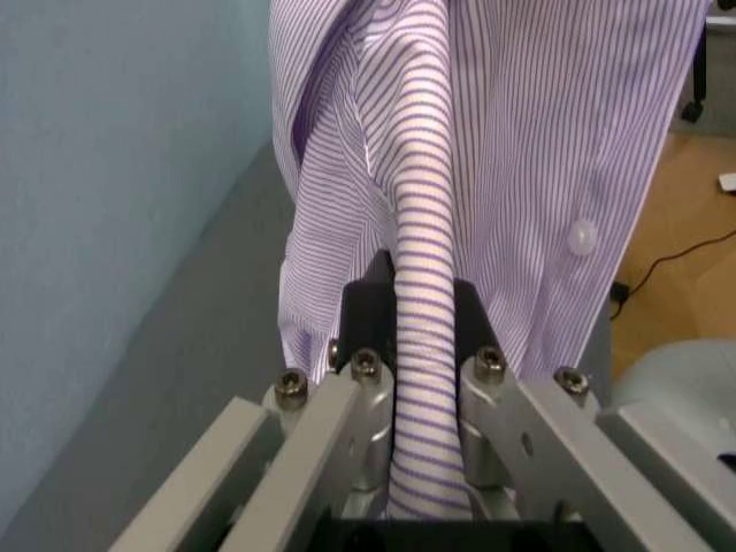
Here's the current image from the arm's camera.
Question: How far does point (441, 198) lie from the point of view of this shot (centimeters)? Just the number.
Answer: 11.3

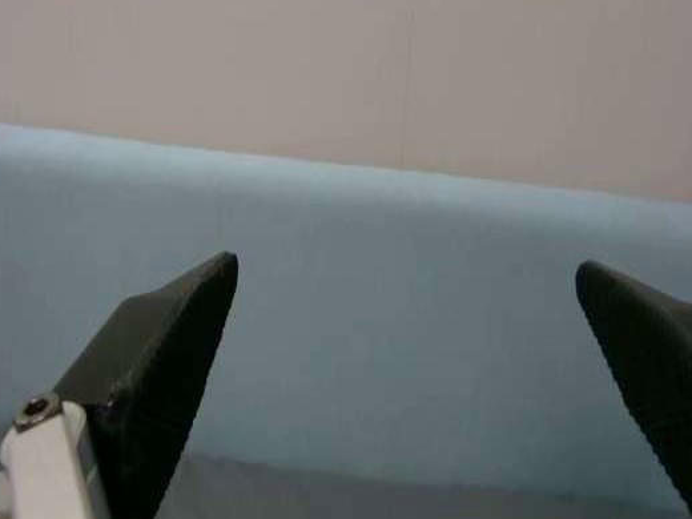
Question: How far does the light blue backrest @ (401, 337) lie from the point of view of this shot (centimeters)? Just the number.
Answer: 36.6

